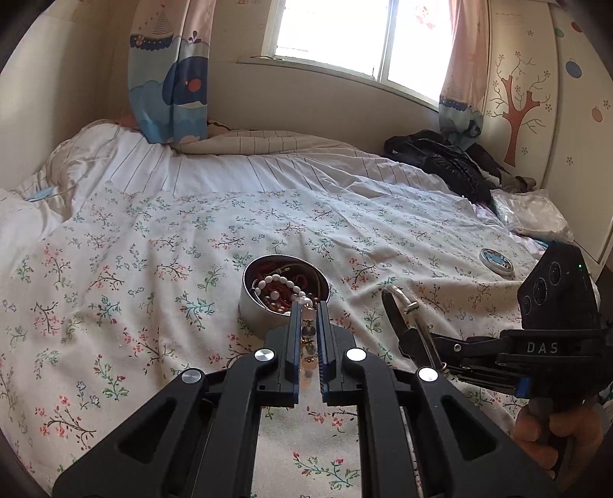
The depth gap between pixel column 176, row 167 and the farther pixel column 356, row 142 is 50 centimeters.
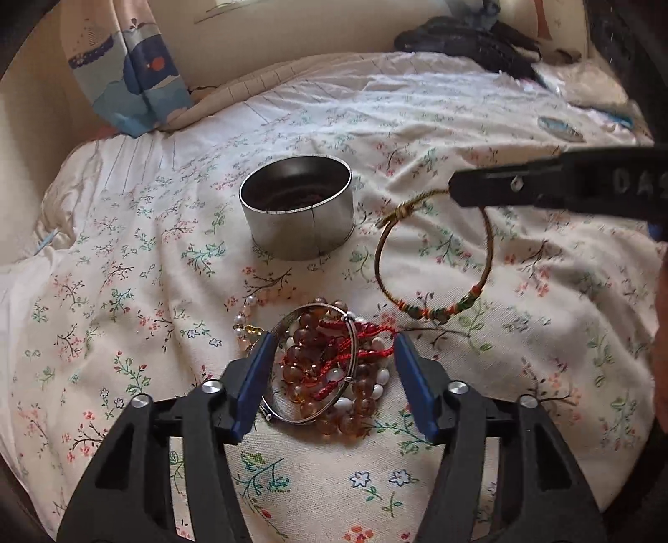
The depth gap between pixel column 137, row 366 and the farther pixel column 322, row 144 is 14 centimeters.
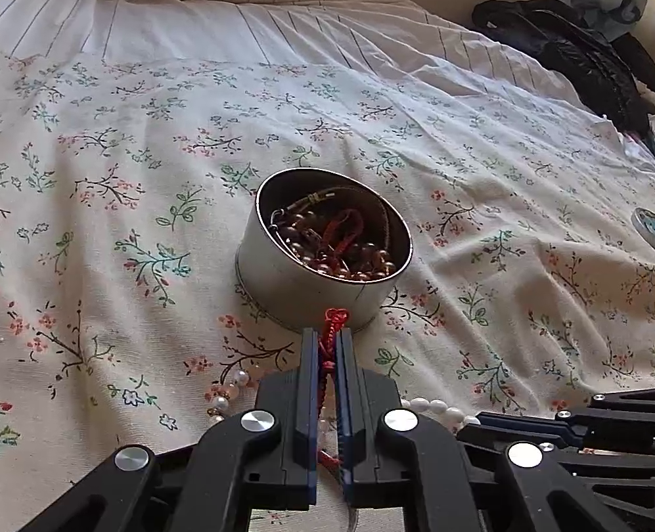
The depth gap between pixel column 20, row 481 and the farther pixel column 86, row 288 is 7 centimeters.
